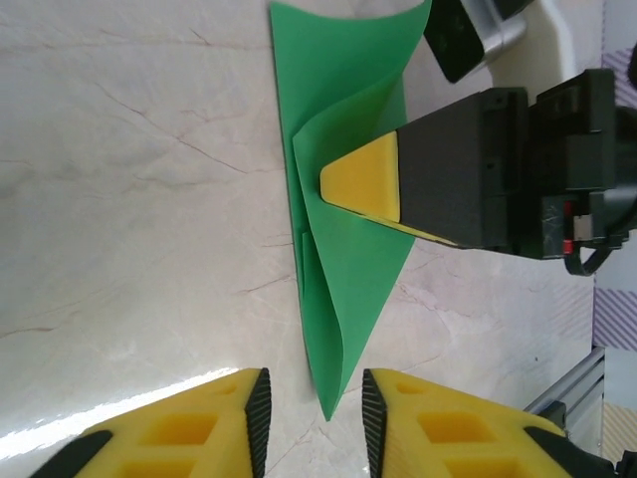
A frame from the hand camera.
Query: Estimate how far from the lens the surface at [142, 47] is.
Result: about 134 mm
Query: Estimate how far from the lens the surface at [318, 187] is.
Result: about 185 mm
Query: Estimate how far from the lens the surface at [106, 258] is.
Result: about 129 mm
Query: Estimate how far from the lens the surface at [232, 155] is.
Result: about 159 mm
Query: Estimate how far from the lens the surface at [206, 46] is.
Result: about 150 mm
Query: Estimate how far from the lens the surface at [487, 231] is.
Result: about 153 mm
